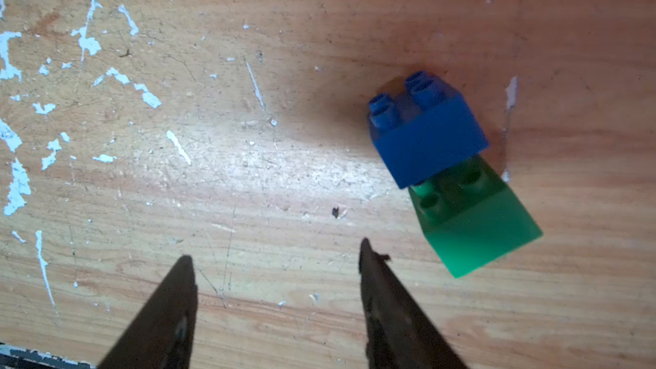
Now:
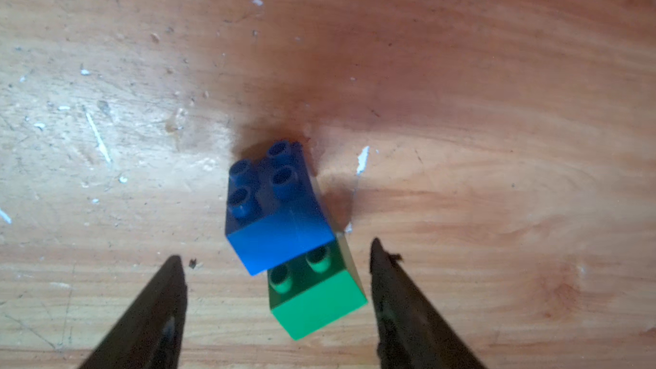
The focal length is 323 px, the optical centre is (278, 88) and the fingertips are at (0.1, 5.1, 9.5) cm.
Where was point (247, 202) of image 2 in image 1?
[388, 113]
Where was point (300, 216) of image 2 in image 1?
[445, 118]
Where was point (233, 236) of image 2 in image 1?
[380, 141]
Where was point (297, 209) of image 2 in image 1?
[440, 112]
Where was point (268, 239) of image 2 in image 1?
[416, 146]
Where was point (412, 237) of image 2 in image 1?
[594, 192]
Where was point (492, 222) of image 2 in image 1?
out of view
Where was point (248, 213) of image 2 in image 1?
[390, 123]
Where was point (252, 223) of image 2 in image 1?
[396, 128]
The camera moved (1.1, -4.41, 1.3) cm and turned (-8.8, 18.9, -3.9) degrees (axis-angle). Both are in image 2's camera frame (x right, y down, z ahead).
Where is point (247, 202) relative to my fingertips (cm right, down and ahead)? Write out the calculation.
In image 1: (388, 113)
Lens distortion: small
Corrected for the turn = (388, 113) rotated by (8.8, -18.9, 3.9) degrees = (277, 66)
Parallax in y = 66 - 202 = -136 px
Pixels from centre = 66 - 88 = -22 px
Depth = (focal length × move down - pixels from centre × move ahead) / parallax = (323 × (-4.41) - (-22) × 1.3) / (-136) = (-1424.43 - (-28.6)) / (-136) = -1395.83 / (-136) = 10.3 cm
Right of the camera ≈ -1.0 cm
Down from the camera ≈ 3.4 cm
From the fingertips = (right, down, depth) - fingertips = (-1.0, 3.4, 10.3) - (0.1, 5.1, 9.5) = (-1.1, -1.7, 0.8) cm
Between the fingers? maybe
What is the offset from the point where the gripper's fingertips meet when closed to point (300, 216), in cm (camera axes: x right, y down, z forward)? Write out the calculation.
In image 1: (445, 118)
Lens distortion: small
Corrected for the turn = (445, 118) rotated by (8.8, -18.9, 3.9) degrees = (325, 74)
Parallax in y = 74 - 216 = -142 px
Pixels from centre = 74 - 88 = -14 px
Depth = (focal length × move down - pixels from centre × move ahead) / parallax = (323 × (-4.41) - (-14) × 1.3) / (-142) = (-1424.43 - (-18.2)) / (-142) = -1406.23 / (-142) = 9.9 cm
Right of the camera ≈ 0.7 cm
Down from the camera ≈ 3.7 cm
From the fingertips = (right, down, depth) - fingertips = (0.7, 3.7, 9.9) - (0.1, 5.1, 9.5) = (0.6, -1.4, 0.4) cm
Between the fingers? maybe
